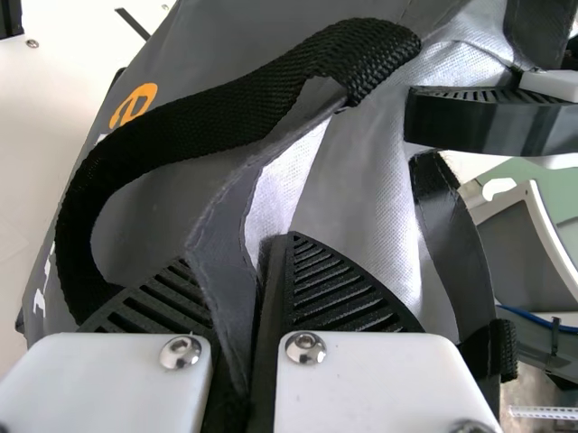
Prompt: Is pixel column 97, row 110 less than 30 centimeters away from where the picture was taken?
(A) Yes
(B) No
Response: B

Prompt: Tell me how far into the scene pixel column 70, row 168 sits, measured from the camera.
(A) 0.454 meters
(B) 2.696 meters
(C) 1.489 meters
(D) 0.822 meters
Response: A

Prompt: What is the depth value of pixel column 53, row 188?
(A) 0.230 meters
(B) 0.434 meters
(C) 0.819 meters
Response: B

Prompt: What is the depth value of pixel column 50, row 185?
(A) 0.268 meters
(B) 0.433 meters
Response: B

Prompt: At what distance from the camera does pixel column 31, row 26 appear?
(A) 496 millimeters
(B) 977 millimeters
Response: A

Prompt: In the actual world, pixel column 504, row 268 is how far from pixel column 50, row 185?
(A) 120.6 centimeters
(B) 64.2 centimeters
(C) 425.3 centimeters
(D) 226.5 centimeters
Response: A

